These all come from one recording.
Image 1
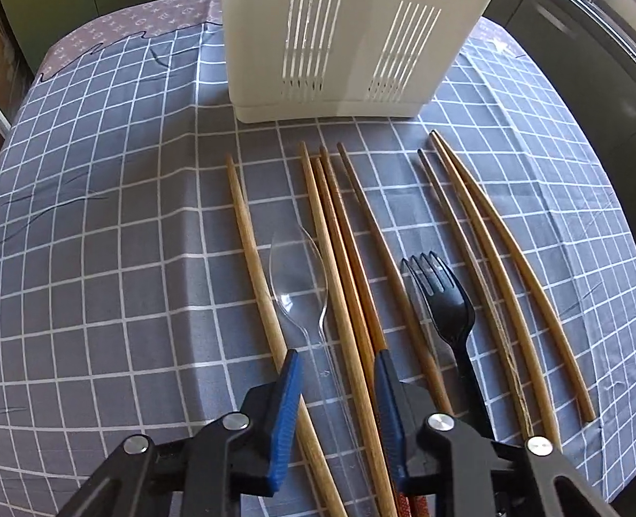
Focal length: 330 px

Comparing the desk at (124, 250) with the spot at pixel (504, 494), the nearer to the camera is the spot at pixel (504, 494).
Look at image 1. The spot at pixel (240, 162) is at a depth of 7.4 inches.
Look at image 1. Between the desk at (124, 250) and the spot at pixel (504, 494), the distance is 7.7 inches.
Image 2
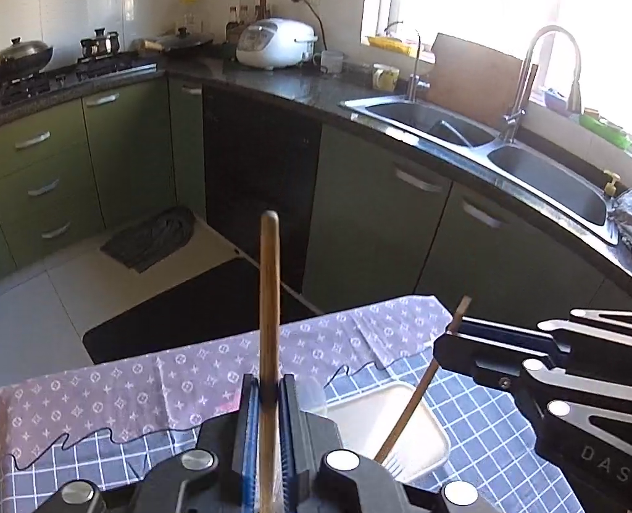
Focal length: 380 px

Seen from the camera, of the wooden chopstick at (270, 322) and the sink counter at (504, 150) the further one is the sink counter.
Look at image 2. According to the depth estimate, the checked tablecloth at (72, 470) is 10.7 inches from the camera.
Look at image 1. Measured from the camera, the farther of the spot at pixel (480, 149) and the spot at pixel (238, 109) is the spot at pixel (480, 149).
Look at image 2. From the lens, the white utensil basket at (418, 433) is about 8.4 inches away.
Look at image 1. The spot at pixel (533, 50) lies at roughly 21.6 inches from the camera.
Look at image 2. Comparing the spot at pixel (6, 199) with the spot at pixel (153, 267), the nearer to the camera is the spot at pixel (6, 199).
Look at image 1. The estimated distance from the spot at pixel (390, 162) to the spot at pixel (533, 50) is 28.9 inches.
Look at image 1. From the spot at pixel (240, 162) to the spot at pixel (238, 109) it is 1.4 inches.
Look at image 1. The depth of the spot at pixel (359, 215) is 7.2 inches.
